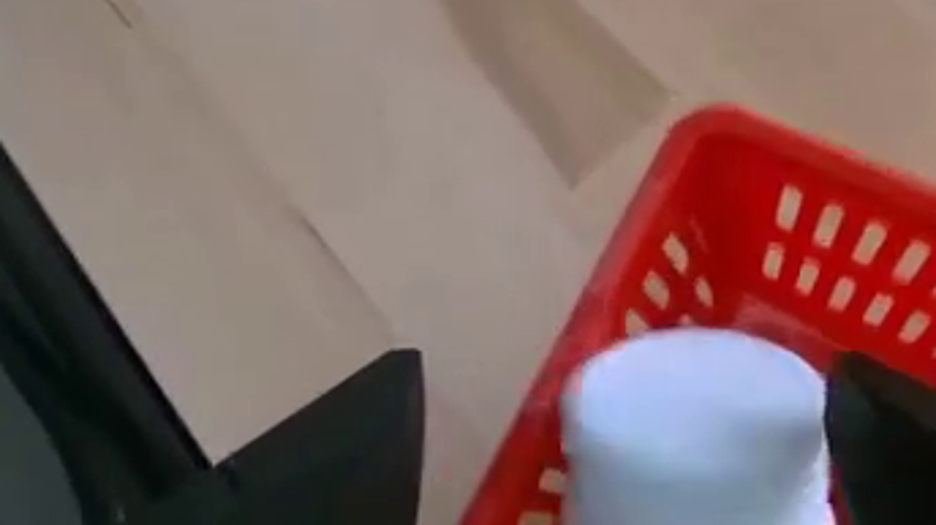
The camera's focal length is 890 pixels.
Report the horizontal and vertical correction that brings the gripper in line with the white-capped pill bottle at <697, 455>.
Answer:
Right: 0.7 centimeters; down: 0.9 centimeters
